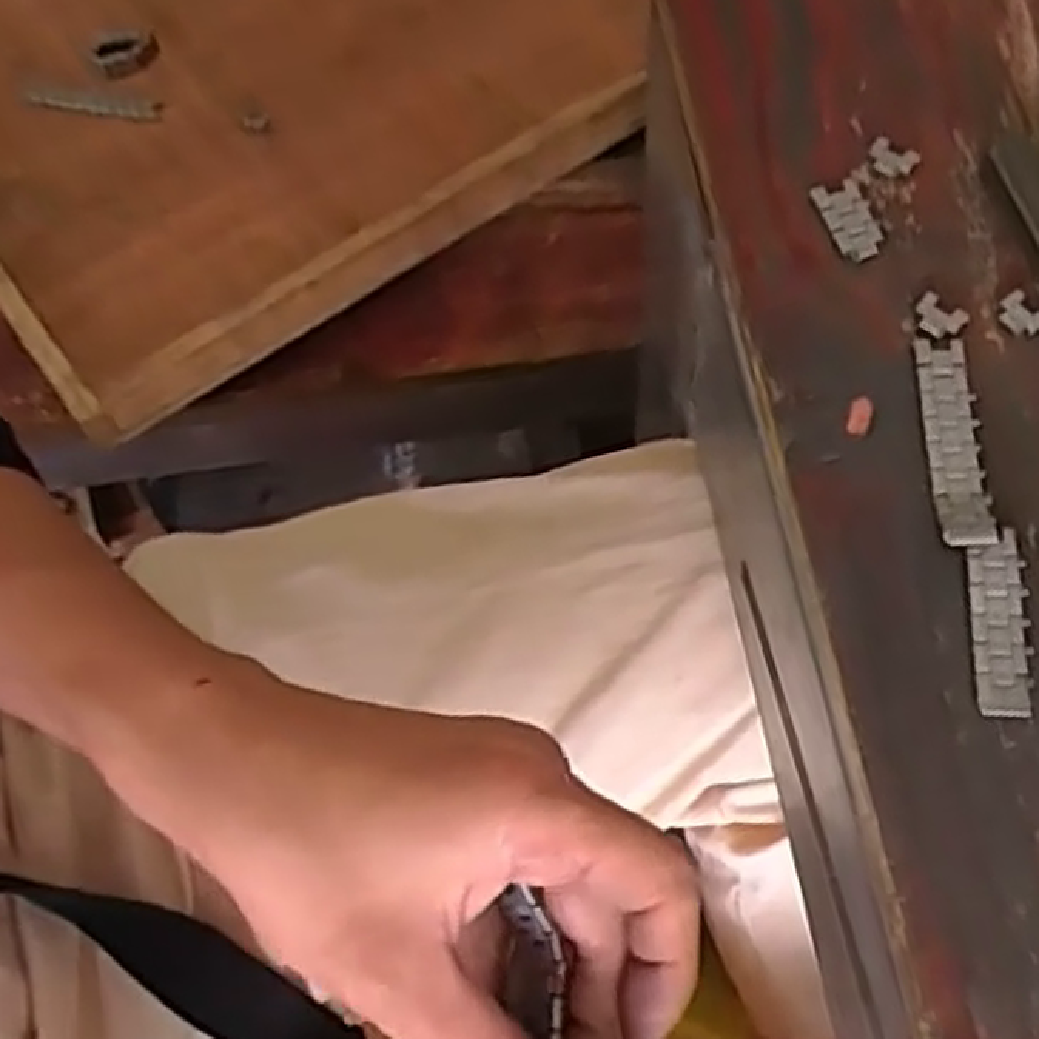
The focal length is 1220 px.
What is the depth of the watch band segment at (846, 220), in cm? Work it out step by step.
Opposite edges: (823, 185), (863, 262)
Physical span ≈ 2.3 cm
Apparent span = sqrt((863 - 823)^2 + (262 - 185)^2) = 87 px
Depth = focal length * physical span / apparent span = 1220 * 2.3 / 87 = 32.3 cm
